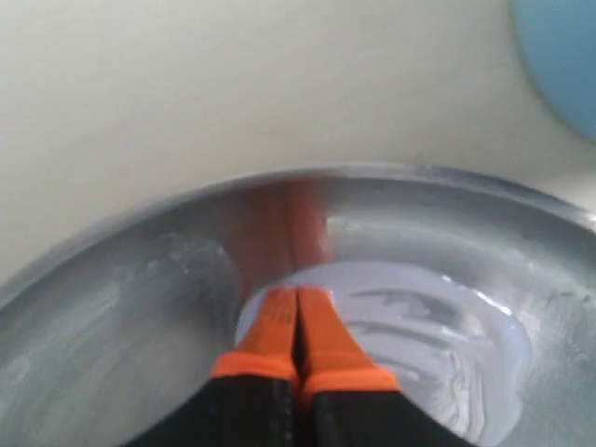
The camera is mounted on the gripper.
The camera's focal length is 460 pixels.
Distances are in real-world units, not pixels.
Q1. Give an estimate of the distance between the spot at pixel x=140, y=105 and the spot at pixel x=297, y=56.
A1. 4.0 centimeters.

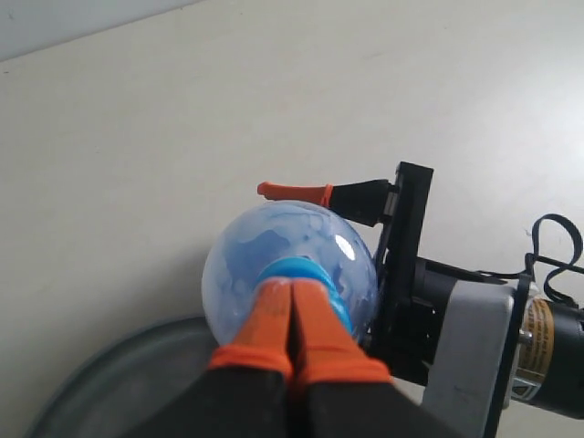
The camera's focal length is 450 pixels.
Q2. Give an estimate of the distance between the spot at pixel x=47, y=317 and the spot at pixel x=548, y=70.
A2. 58.7 centimeters.

